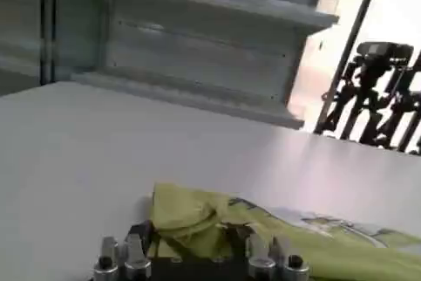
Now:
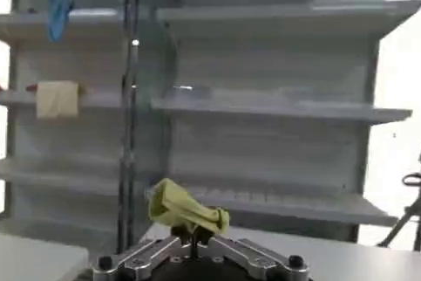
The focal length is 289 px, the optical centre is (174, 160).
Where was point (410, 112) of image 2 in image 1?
[336, 18]
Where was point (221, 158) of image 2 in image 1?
[160, 56]
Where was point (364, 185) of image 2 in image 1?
[290, 98]
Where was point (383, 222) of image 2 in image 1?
[292, 125]
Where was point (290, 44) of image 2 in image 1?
out of view
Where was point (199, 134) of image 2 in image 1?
[139, 28]
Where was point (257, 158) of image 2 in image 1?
[195, 60]
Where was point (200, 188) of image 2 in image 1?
[131, 81]
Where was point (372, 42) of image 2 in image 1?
out of view
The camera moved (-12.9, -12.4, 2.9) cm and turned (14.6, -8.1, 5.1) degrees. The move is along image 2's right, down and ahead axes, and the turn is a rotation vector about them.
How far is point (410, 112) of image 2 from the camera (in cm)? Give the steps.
Match in image 1: (336, 18)
Lens distortion: small
With the camera's turn undone = (336, 18) rotated by (-14.6, 8.1, -5.1) degrees = (365, 78)
Shift in x = 365 - 410 = -45 px
Pixels from centre = 365 - 174 = 191 px
Depth = (focal length * move right - pixels from centre * move ahead) / shift = (289 * (-12.9) - 191 * 2.9) / (-45) = (-3728.1 - 553.9) / (-45) = -4282 / (-45) = 95.2 cm
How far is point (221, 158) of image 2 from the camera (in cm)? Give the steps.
Match in image 1: (160, 56)
Lens distortion: small
With the camera's turn undone = (160, 56) rotated by (-14.6, 8.1, -5.1) degrees = (195, 133)
Shift in x = 195 - 221 = -26 px
Pixels from centre = 195 - 174 = 21 px
Depth = (focal length * move right - pixels from centre * move ahead) / shift = (289 * (-12.9) - 21 * 2.9) / (-26) = (-3728.1 - 60.9) / (-26) = -3789 / (-26) = 145.7 cm
